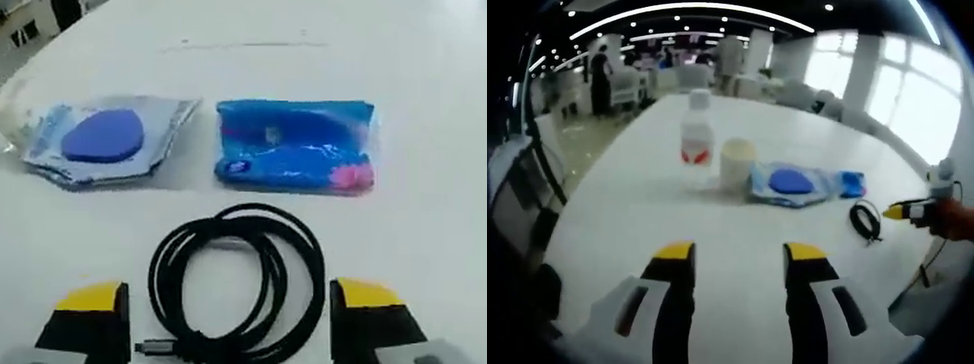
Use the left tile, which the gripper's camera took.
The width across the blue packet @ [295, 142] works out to 7.3 cm.
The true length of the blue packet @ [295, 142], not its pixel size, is 12.1 cm.
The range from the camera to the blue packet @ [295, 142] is 23.3 cm.
